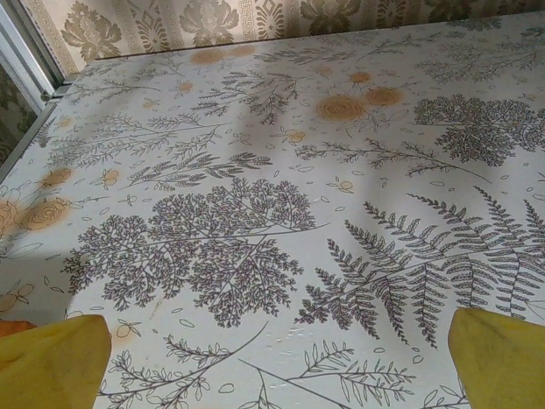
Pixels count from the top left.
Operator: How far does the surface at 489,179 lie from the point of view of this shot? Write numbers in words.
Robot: twenty-two centimetres
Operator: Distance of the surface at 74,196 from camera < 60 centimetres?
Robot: yes
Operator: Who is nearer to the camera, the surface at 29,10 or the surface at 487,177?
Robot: the surface at 487,177
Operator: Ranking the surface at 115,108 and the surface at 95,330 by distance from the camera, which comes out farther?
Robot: the surface at 115,108
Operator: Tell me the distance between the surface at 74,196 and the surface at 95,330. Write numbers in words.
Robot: nineteen centimetres
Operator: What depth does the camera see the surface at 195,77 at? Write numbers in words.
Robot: thirty-six centimetres
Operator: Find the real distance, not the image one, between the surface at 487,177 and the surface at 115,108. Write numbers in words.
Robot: thirty-two centimetres
